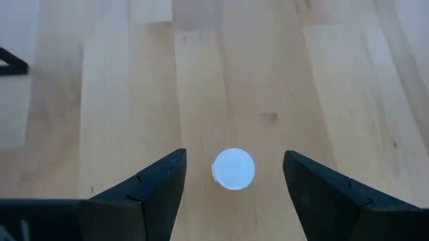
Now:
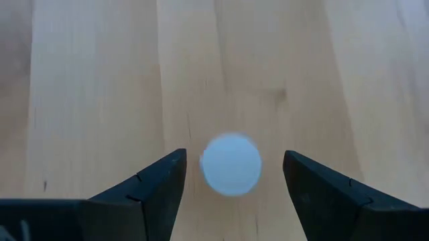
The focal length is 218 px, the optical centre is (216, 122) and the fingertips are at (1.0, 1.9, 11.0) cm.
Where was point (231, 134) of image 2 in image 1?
[234, 148]
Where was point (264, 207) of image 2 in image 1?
[263, 207]
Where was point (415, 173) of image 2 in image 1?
[384, 179]
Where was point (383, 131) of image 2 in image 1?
[357, 145]
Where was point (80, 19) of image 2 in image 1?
[117, 60]
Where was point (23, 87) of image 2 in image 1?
[75, 115]
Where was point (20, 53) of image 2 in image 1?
[73, 89]
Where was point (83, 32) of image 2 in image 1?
[120, 70]
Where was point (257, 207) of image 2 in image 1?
[256, 207]
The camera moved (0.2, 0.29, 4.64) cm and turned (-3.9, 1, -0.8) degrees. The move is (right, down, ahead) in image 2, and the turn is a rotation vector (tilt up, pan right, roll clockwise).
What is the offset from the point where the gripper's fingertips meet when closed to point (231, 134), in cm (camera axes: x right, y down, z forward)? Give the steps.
Same point in image 1: (234, 148)
Lens distortion: small
With the camera's turn undone = (234, 148) rotated by (3.9, -1, 0.8) degrees = (230, 133)
Shift in x = 230 - 231 = -1 px, too small to triangulate
Depth: about 15.8 cm
Right of the camera = (x - centre x) * depth / focal length = (231 - 216) * 15.8 / 218 = 1.1 cm
Down from the camera = (y - centre y) * depth / focal length = (134 - 122) * 15.8 / 218 = 0.9 cm
From the fingertips = (right, down, depth) - fingertips = (1.1, 0.9, 15.8) - (1.0, 1.9, 11.0) = (0.1, -1.0, 4.8) cm
Between the fingers? no
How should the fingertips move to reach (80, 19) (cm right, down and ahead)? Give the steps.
Same point in image 1: (117, 60)
Lens distortion: small
With the camera's turn undone = (117, 60) rotated by (3.9, -1, 0.8) degrees = (111, 42)
Shift in x = 111 - 80 = 31 px
Pixels from centre = 111 - 216 = -105 px
Depth = (focal length * move right - pixels from centre * move ahead) / shift = (218 * 0.2 - (-105) * 4.64) / 31 = (43.6 - (-487.2)) / 31 = 530.8 / 31 = 17.1 cm
Right of the camera: about -10.8 cm
Down from the camera: about -8.2 cm
From the fingertips = (right, down, depth) - fingertips = (-10.8, -8.2, 17.1) - (1.0, 1.9, 11.0) = (-11.8, -10.1, 6.1) cm
Between the fingers? no
